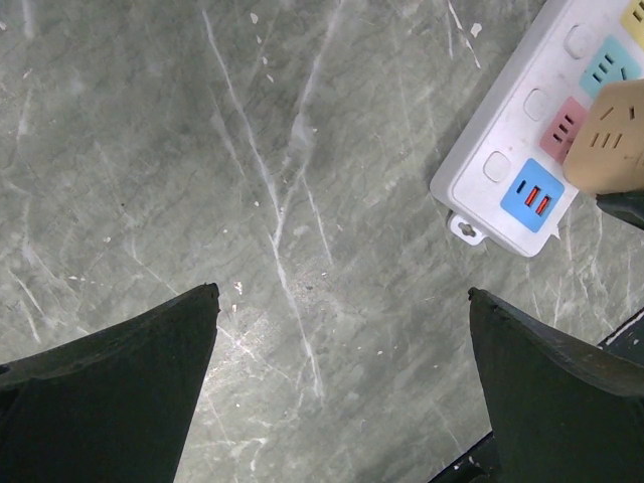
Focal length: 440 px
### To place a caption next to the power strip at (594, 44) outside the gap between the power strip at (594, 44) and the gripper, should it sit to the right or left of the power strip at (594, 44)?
Right.

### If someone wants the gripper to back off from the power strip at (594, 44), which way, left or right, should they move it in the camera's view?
Left.

